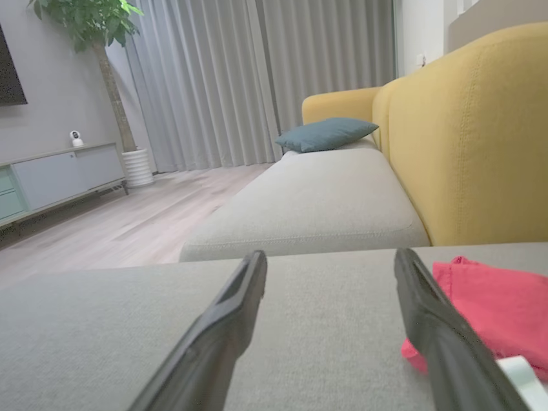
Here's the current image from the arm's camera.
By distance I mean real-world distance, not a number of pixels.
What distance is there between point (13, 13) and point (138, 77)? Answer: 4.5ft
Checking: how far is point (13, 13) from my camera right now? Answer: 9.0ft
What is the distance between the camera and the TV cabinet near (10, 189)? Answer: 7.4ft
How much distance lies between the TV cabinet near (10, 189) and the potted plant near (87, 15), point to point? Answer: 5.8ft
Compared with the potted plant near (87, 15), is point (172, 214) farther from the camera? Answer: nope
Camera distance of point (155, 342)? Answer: 1.1ft
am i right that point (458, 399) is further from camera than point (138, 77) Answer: nope
